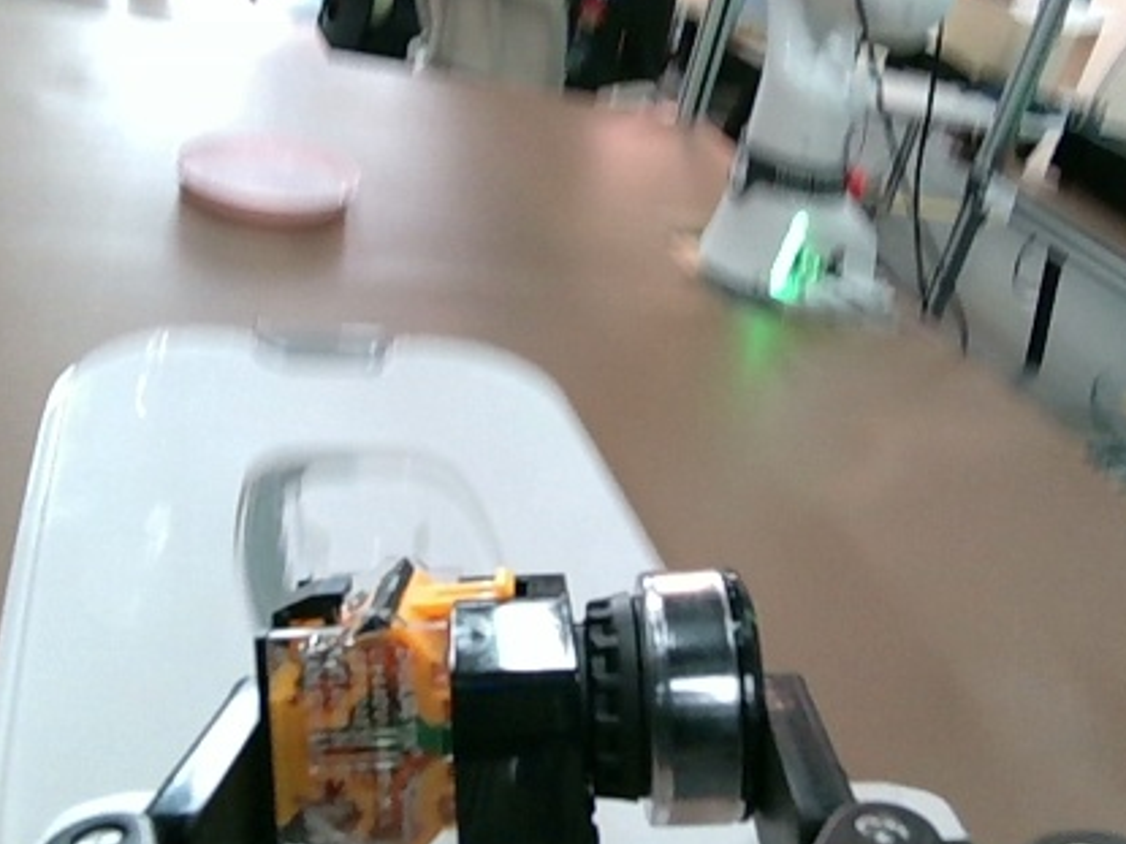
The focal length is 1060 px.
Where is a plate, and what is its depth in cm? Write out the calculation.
Location: (269, 180)
Opposite edges: (180, 180), (356, 180)
Span in the image = 356 − 180 = 176 px
Actual span ≈ 18.1 cm
Depth = focal length × actual span ÷ span in the image = 1060 × 18.1 ÷ 176 = 109.0 cm
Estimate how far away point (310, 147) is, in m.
1.18
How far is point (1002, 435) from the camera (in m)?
1.00
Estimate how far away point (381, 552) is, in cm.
39.8
